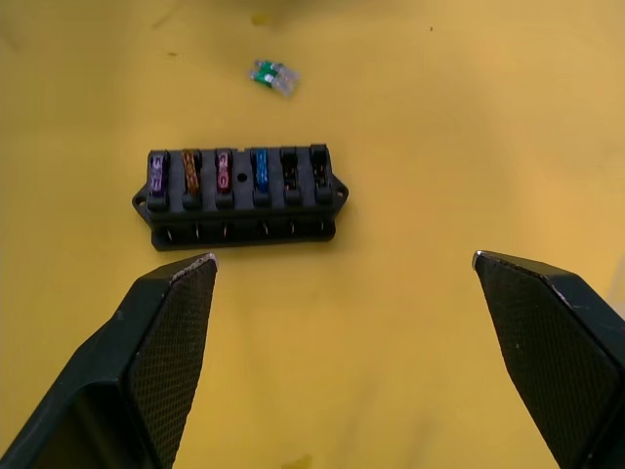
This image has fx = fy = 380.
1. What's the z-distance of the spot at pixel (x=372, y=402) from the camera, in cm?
Approximately 17.0cm
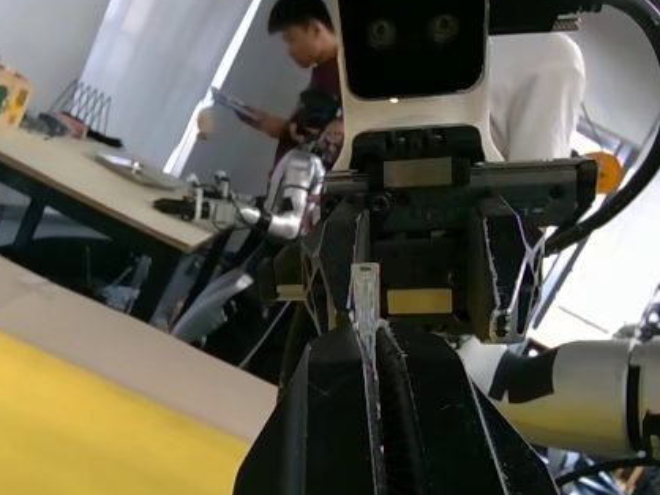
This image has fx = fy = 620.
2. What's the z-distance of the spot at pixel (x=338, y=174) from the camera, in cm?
Approximately 19.7cm
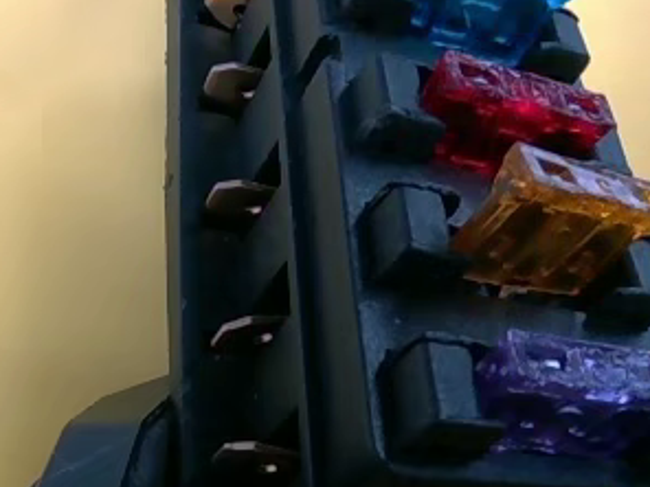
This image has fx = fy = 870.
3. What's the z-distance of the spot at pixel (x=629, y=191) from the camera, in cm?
Approximately 7.9cm
